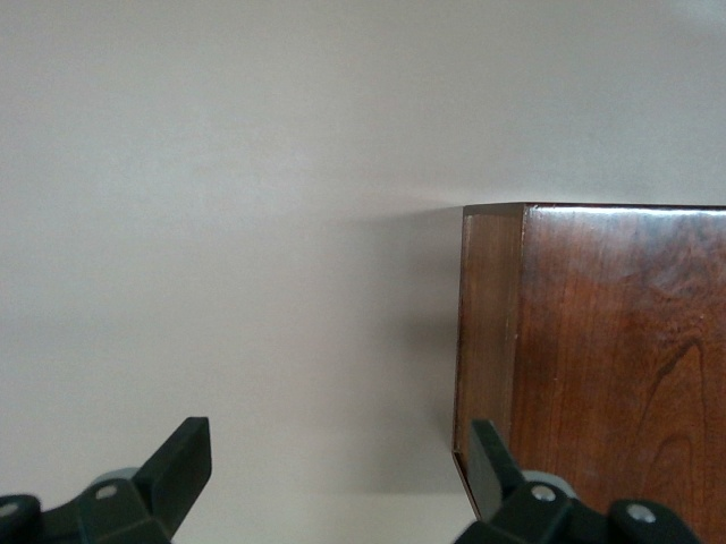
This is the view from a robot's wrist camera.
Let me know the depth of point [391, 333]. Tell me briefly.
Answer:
The distance between the lens and point [391, 333] is 59.3cm.
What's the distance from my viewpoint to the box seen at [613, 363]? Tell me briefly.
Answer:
The camera sees the box seen at [613, 363] at a depth of 38.1cm.
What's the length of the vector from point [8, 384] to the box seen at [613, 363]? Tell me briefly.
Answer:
The distance from point [8, 384] to the box seen at [613, 363] is 73.6cm.
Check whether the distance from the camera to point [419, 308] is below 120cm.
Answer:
Yes
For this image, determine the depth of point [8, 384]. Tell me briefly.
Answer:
Measured from the camera, point [8, 384] is 59.2cm away.
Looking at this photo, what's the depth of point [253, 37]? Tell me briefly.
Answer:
Looking through the camera, point [253, 37] is about 54.1cm away.
